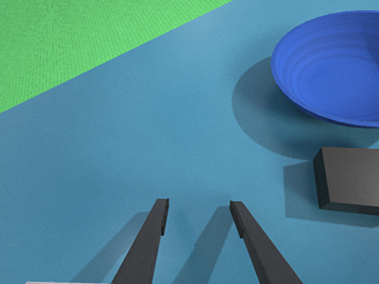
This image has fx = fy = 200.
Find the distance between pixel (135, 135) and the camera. Approximately 0.189 m.
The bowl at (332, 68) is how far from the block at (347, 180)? Approximately 0.107 m.
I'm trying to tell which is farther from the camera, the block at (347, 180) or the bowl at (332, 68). The bowl.
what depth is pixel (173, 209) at Approximately 0.146 m.
